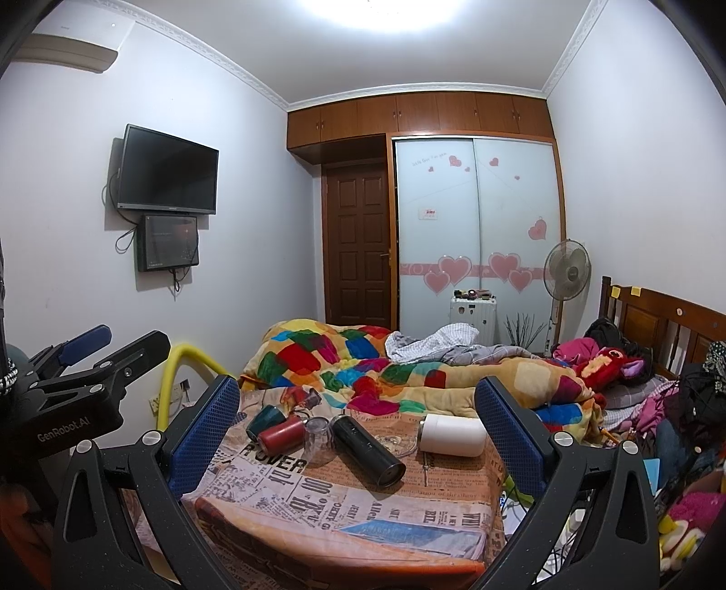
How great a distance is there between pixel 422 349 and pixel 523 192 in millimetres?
1743

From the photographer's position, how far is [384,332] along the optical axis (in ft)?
4.723

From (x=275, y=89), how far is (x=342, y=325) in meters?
2.684

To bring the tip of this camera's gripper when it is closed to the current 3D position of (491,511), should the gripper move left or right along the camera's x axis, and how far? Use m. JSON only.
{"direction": "right", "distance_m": 0.237}

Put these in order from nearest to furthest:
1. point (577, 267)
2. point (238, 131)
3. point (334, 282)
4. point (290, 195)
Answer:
point (577, 267) → point (238, 131) → point (290, 195) → point (334, 282)

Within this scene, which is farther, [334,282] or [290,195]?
[334,282]

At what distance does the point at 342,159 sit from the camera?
2.917 m

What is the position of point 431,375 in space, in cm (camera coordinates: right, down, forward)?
(28.9, 28.3, 100.2)

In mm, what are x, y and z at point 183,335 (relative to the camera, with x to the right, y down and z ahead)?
(-1017, 210, 1440)

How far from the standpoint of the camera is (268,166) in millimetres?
2215

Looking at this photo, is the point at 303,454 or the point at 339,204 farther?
the point at 339,204

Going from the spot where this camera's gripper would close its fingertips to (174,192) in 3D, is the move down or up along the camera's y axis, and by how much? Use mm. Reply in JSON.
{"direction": "up", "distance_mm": 624}

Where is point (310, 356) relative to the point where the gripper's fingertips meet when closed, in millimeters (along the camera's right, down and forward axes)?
(-178, 191, 985)

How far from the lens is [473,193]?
209.7 centimetres

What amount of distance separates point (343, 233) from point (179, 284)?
2059 millimetres

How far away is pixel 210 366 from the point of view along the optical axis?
5.127ft

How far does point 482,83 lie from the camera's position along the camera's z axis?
1763mm

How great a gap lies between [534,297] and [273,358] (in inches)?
83.60

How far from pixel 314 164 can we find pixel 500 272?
7.787 feet

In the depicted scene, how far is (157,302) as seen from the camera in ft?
4.121

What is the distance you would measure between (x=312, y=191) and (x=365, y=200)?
637 mm

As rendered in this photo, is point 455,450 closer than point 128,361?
No

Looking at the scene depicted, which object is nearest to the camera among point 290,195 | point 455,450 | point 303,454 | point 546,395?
point 455,450

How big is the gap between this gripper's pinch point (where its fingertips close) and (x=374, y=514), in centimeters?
41.7

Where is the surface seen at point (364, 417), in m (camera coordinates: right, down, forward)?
(0.032, 0.355, 0.802)

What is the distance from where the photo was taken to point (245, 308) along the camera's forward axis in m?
2.054

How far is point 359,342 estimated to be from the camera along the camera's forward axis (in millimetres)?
1348
